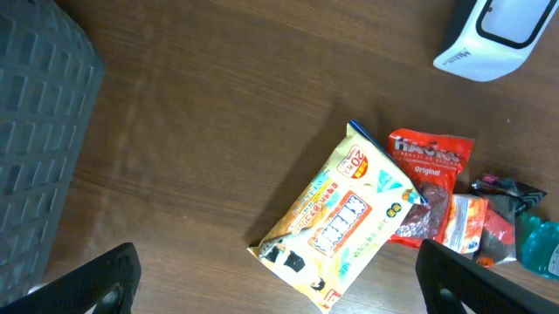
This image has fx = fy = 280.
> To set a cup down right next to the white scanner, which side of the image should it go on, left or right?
Right
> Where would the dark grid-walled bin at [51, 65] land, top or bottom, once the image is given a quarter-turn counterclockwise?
Bottom
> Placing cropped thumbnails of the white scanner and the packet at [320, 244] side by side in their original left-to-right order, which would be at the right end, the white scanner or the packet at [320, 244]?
The white scanner
